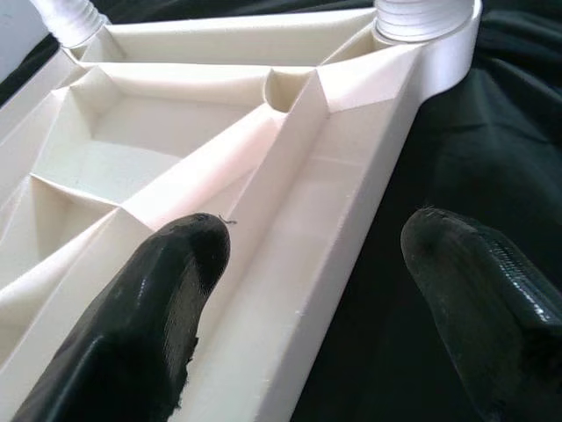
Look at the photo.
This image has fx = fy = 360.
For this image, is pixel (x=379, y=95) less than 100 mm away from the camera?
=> no
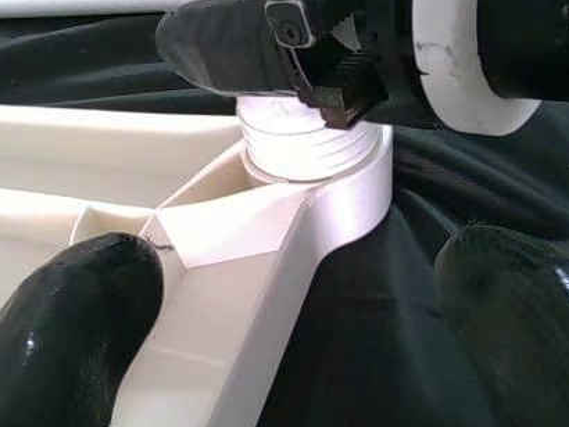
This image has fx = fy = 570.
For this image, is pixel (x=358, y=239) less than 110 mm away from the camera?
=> no
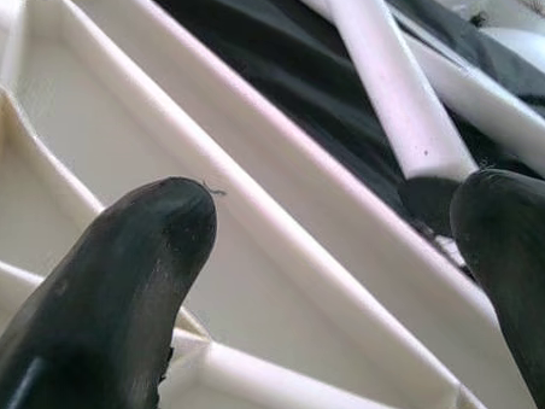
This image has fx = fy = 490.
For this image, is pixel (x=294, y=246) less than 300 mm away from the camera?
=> yes
